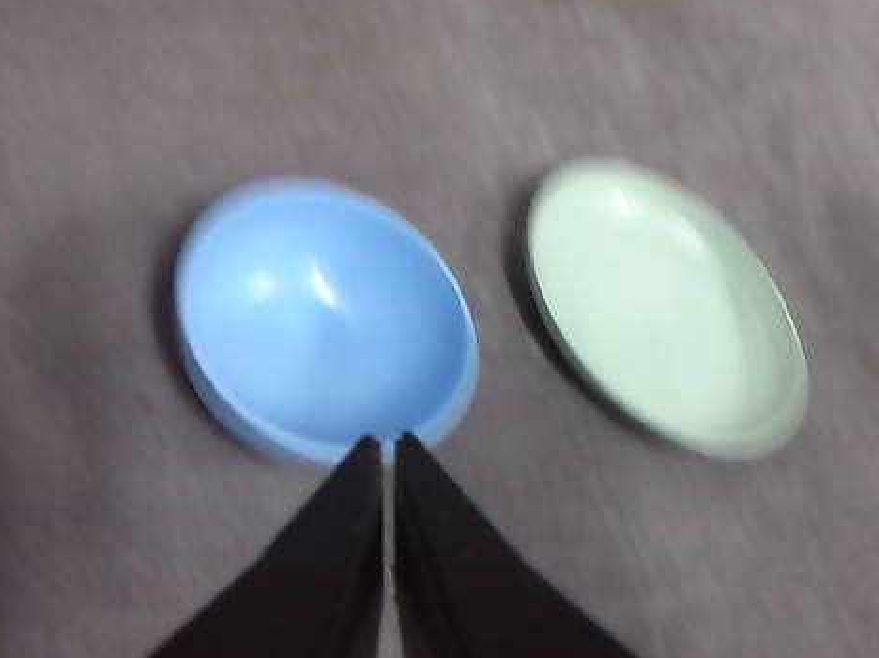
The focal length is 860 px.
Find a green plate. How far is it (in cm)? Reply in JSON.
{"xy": [666, 304], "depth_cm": 55.3}
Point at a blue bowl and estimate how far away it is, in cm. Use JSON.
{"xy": [327, 319], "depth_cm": 41.9}
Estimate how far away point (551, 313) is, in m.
0.47
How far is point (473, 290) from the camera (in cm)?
49.1
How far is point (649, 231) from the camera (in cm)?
58.3
